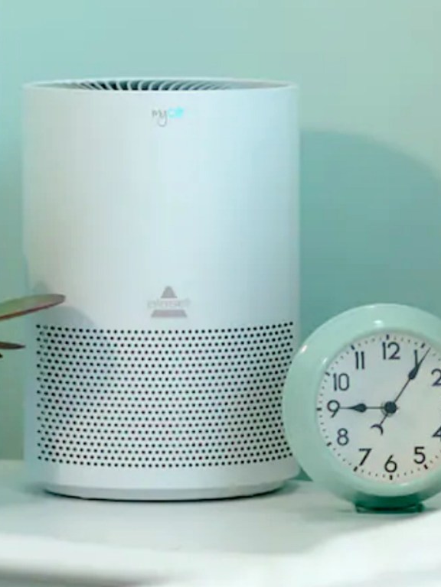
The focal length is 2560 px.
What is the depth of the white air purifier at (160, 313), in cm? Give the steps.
Edges: (160, 78), (160, 499)
Real span ~ 31.9 cm
Span in pixels = 499 - 78 = 421 px
Depth = focal length * real span / span in pixels = 2560 * 31.9 / 421 = 194.0 cm
